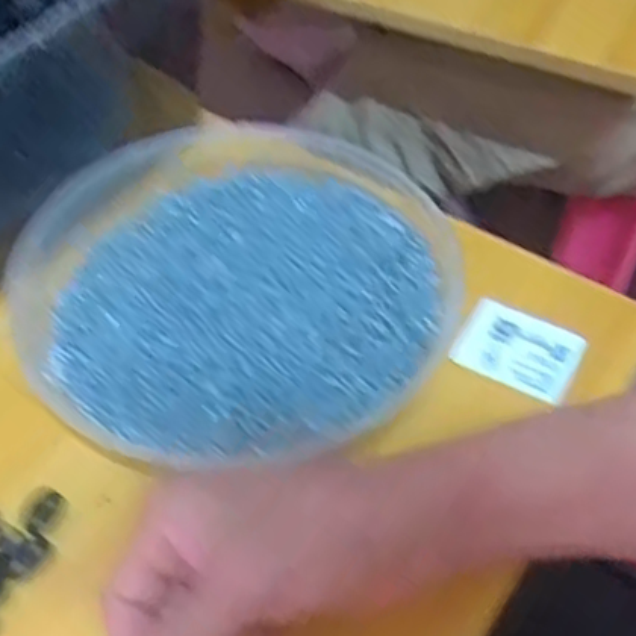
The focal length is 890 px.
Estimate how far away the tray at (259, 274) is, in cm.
47.5
